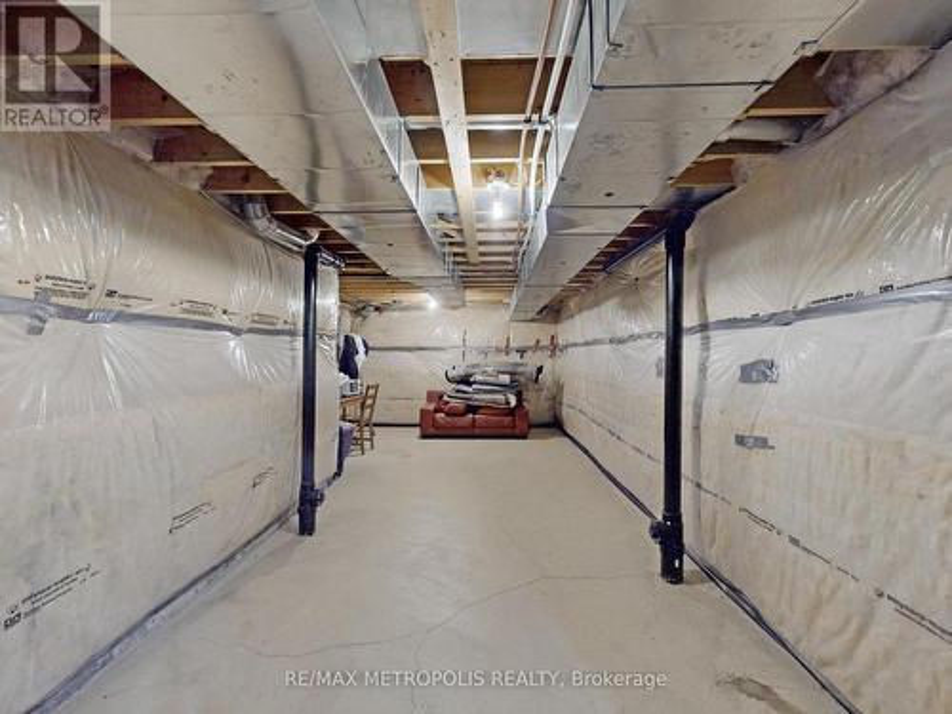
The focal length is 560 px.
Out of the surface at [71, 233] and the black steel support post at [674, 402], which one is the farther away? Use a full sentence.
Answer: In this photo, of the surface at [71, 233] and the black steel support post at [674, 402], the more distant one is the black steel support post at [674, 402].
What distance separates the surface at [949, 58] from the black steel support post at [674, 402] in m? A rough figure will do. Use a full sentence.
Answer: Going straight from the surface at [949, 58] to the black steel support post at [674, 402] covers 2.0 meters.
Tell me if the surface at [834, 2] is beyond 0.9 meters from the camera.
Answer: Yep
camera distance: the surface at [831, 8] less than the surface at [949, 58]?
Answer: Yep
